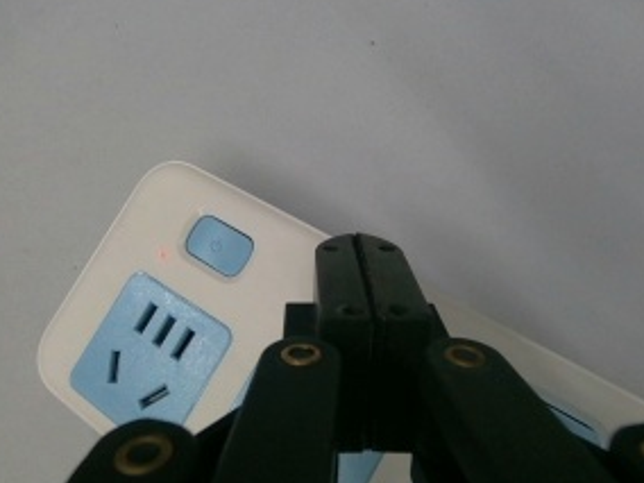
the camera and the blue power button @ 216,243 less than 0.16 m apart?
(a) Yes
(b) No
a
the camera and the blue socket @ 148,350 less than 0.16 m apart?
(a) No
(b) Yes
b
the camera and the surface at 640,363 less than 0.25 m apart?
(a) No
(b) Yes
b
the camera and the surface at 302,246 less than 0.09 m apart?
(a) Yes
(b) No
b
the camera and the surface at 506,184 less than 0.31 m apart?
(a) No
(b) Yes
b
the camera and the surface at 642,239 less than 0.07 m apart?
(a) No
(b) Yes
a
